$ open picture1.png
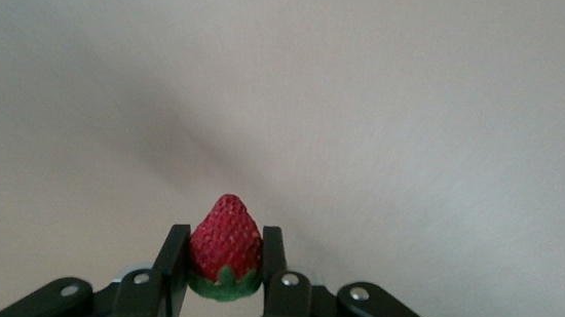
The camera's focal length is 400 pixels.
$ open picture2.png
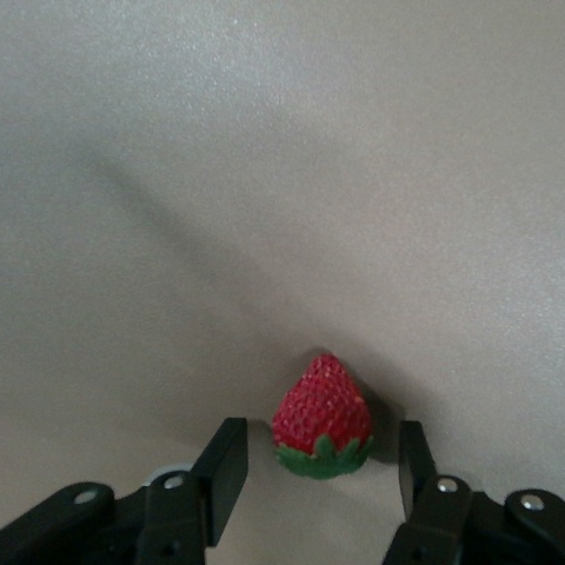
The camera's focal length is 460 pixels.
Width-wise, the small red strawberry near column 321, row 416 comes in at 3.1 cm.
